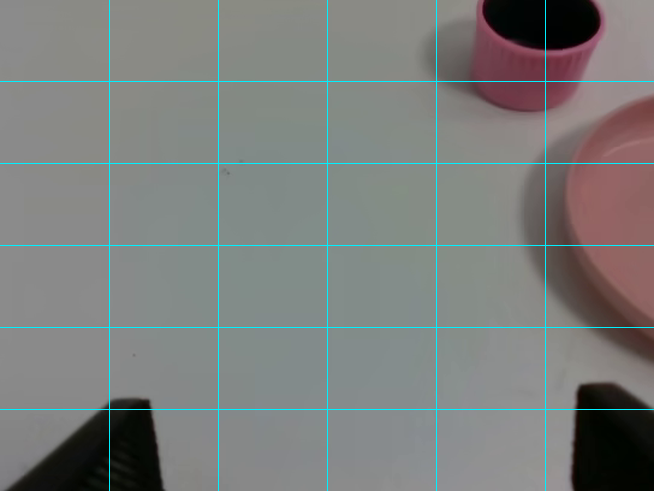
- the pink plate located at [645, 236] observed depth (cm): 46
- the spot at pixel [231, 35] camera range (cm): 59
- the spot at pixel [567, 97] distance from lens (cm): 54
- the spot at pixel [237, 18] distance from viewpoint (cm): 61
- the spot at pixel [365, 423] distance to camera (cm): 38
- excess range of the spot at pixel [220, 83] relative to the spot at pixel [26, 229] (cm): 10
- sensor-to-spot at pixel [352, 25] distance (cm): 61
